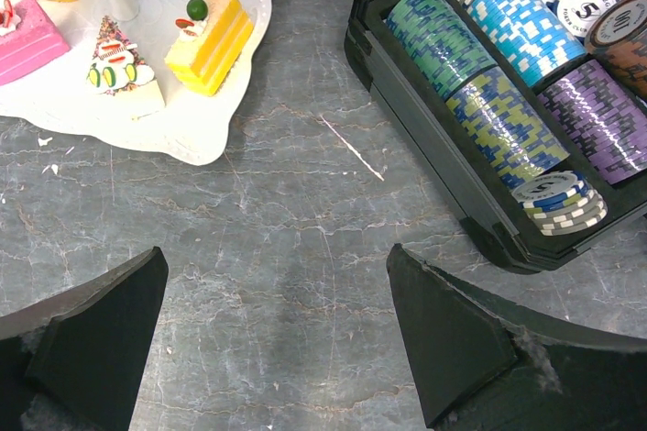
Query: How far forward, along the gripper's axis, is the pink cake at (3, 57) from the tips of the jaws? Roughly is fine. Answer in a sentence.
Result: To be level with the pink cake at (3, 57), the gripper must still advance 19 centimeters.
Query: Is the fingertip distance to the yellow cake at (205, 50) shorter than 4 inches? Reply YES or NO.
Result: NO
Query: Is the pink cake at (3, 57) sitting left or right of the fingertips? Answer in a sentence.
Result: The side of the gripper that the pink cake at (3, 57) is on is the left.
